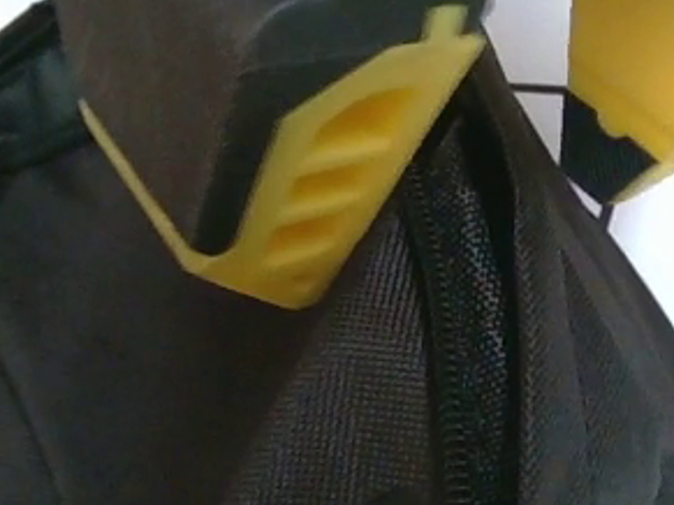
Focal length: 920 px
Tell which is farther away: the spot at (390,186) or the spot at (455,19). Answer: the spot at (390,186)
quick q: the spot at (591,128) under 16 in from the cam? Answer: yes
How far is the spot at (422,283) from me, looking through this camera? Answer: 4.6 in
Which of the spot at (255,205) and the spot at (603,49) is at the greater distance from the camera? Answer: the spot at (603,49)
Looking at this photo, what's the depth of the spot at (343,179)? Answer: 4.0 in
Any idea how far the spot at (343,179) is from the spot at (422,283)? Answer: 0.8 in
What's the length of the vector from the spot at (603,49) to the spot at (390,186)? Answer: 2.8 in
